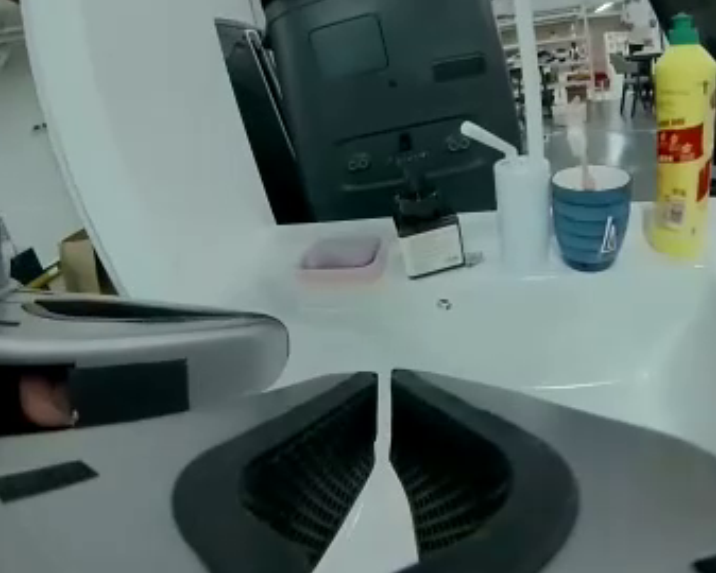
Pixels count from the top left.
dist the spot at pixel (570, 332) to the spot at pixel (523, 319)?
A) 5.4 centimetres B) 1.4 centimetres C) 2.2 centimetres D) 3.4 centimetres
A) 5.4 centimetres
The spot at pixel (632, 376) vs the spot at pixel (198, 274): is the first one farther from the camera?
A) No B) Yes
A) No
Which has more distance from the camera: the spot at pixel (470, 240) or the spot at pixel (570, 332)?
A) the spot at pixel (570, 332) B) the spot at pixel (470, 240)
B) the spot at pixel (470, 240)
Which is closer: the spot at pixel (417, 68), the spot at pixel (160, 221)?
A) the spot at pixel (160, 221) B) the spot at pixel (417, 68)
A) the spot at pixel (160, 221)
